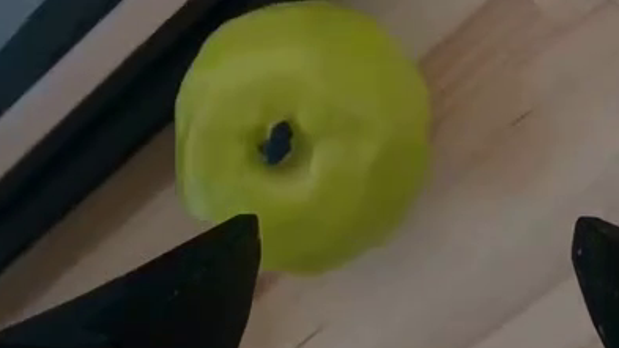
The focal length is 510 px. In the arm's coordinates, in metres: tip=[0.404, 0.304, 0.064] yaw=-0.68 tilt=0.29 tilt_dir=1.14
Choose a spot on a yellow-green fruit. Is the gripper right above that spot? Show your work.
Yellow-green fruit: pixel (304, 96)
Spot straight below the gripper: (424, 199)
Gap right in the image ~ -0.027 m
Gap up in the image ~ 0.031 m
Image right, in the arm's axes = (cos(yaw), sin(yaw)) = (cos(-0.68), sin(-0.68)) = (0.778, -0.629)
Image up, in the arm's axes = (-sin(yaw), cos(yaw)) = (0.629, 0.778)
Move = gap right * image right + gap up * image up = -0.027 * (0.778, -0.629) + 0.031 * (0.629, 0.778) = (-0.002, 0.041) m
Target = tip + move = (0.404, 0.304) + (-0.002, 0.041) = (0.402, 0.345) m
Distance to move = sqrt((-0.002)**2 + 0.041**2) = 0.041 m
Lined up (within 0.02 m)? 0.041 >= 0.02, so no
